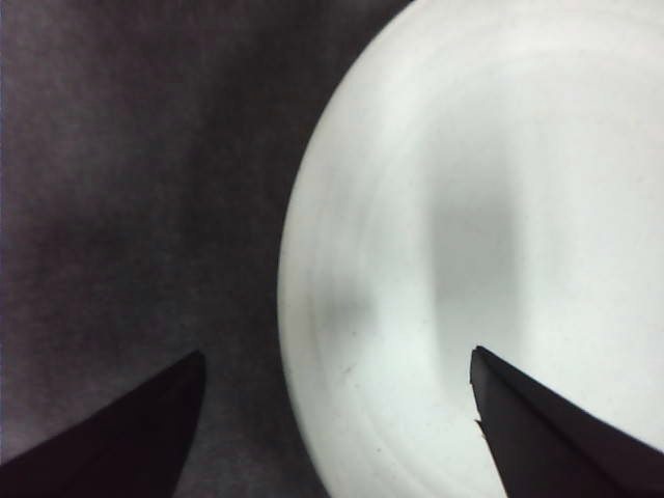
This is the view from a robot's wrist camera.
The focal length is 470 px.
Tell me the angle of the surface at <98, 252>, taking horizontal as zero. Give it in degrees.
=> 0 degrees
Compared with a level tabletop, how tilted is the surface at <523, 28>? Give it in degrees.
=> 45 degrees
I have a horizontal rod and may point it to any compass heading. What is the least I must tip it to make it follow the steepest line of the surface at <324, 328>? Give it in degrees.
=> 39 degrees
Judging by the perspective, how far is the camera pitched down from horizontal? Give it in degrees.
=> 82 degrees
